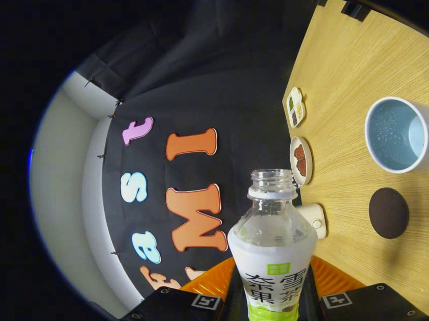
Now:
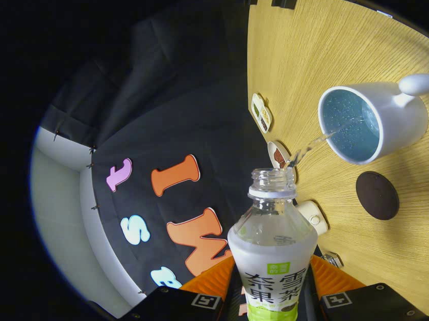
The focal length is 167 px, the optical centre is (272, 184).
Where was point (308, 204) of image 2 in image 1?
[314, 206]
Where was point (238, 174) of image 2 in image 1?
[253, 159]
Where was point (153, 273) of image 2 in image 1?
[135, 236]
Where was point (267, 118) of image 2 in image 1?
[299, 113]
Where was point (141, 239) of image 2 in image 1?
[135, 198]
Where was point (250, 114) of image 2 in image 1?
[282, 106]
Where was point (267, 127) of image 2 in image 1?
[297, 122]
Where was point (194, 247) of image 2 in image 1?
[186, 219]
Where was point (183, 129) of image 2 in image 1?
[214, 103]
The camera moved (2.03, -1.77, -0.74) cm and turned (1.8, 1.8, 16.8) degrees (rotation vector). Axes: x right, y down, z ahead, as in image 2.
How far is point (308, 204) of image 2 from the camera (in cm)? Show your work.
Match in image 1: (314, 206)
Lens distortion: small
Corrected for the turn = (314, 206) rotated by (-1.8, -1.8, -16.8) degrees = (314, 199)
Parallax in x = 314 − 308 = 6 px, too small to triangulate
Depth by eye ≈ 51.1 cm
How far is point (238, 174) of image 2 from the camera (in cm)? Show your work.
Match in image 1: (253, 159)
Lens distortion: too large to triangulate
Depth by eye ≈ 80.1 cm
